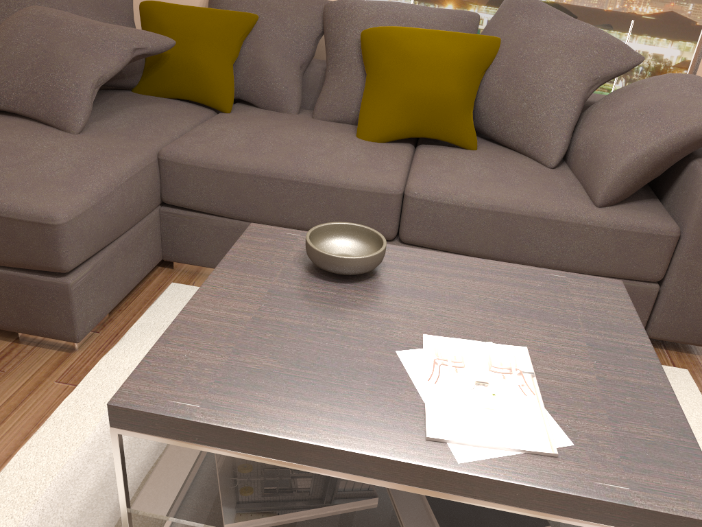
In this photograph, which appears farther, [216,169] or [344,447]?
[216,169]

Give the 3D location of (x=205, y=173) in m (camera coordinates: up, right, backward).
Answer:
(0.35, -0.58, -2.41)

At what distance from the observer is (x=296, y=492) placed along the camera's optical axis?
52.1 inches

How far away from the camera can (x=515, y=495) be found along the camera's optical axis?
105cm

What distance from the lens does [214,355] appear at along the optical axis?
128 centimetres

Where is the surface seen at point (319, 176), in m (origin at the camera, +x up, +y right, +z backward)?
(0.34, -0.12, -2.35)

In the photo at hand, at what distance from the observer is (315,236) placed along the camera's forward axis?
5.56ft

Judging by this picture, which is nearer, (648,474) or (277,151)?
(648,474)

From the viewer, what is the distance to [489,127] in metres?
2.81

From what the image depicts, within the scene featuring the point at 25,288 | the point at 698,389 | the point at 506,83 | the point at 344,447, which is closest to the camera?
the point at 344,447

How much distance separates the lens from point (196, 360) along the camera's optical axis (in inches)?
49.5

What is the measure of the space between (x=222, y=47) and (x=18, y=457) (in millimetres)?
2069

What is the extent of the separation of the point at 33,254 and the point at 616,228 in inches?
79.0

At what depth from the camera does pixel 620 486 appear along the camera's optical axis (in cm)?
106

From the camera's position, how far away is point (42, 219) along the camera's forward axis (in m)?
1.87

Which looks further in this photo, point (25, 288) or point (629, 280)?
point (629, 280)

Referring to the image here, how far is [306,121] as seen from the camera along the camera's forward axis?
2.90 m

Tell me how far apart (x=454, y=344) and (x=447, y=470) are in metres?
0.38

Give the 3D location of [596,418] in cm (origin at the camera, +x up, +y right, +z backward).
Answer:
(-31, 49, -121)

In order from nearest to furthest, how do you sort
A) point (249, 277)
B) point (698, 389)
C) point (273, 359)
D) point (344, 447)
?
point (344, 447)
point (273, 359)
point (249, 277)
point (698, 389)

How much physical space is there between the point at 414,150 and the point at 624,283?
109 centimetres

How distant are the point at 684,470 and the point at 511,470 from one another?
33cm

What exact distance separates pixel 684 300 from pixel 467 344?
138 cm
